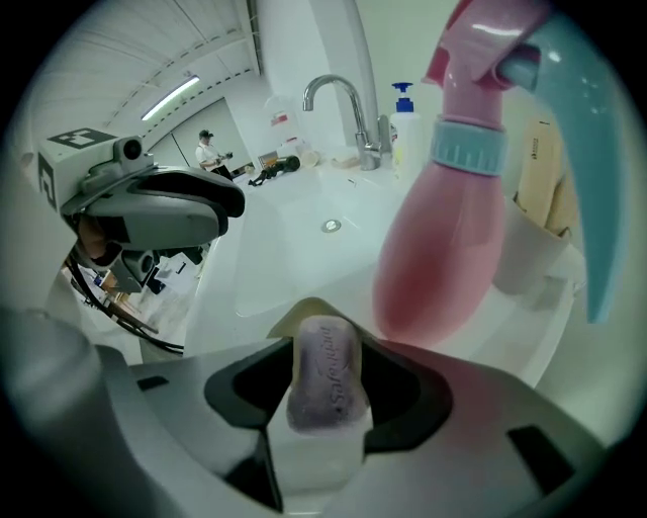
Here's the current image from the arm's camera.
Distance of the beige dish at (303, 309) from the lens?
14.8 centimeters.
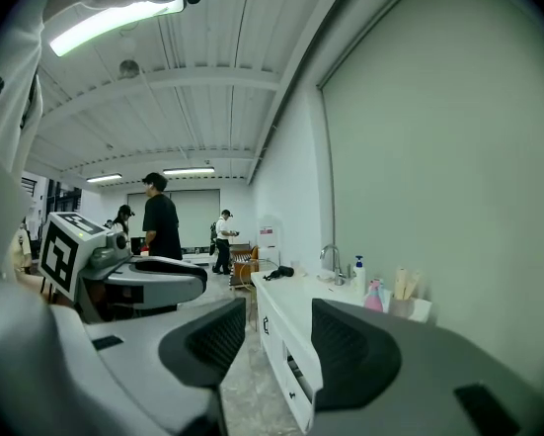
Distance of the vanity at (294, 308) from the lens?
60.9 centimeters.
